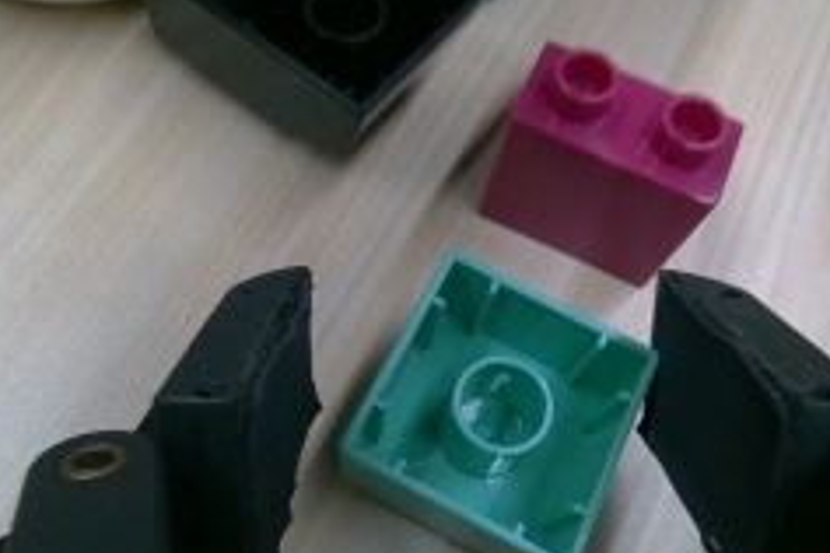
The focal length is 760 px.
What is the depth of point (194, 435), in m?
0.071
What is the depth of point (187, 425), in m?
0.071
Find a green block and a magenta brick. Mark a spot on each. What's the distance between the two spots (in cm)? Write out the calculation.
Green block: pixel (429, 449), depth ≈ 10.5 cm
Magenta brick: pixel (614, 162), depth ≈ 10.6 cm
Gap across the image ≈ 4.8 cm
Depth gap = 10.6 − 10.5 = 0.1 cm
Distance = √(gap across the image² + depth gap²) = √(4.8² + 0.1²) = 4.8 cm
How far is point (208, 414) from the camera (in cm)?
7.1
